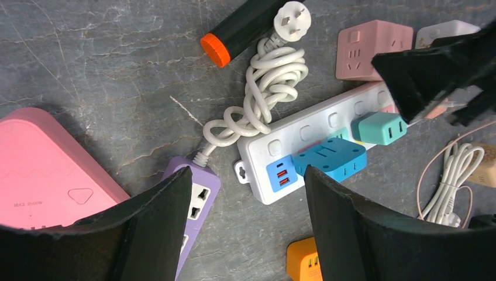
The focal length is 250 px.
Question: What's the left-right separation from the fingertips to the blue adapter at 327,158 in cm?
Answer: right by 7.8 centimeters

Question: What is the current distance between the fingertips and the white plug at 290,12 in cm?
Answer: 16.4 centimeters

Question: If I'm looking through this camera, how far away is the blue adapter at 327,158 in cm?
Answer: 25.2 centimeters

